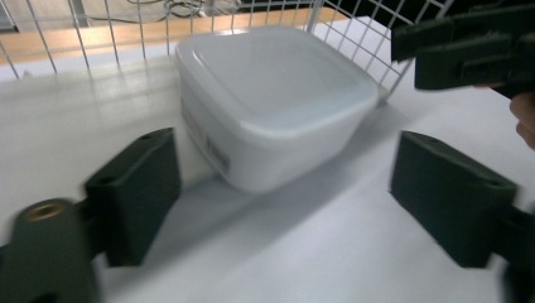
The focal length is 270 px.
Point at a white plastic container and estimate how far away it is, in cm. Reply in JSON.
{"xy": [279, 97], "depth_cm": 16.4}
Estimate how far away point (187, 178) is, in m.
0.19
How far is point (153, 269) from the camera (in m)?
0.16
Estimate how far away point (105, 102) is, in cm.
21.9
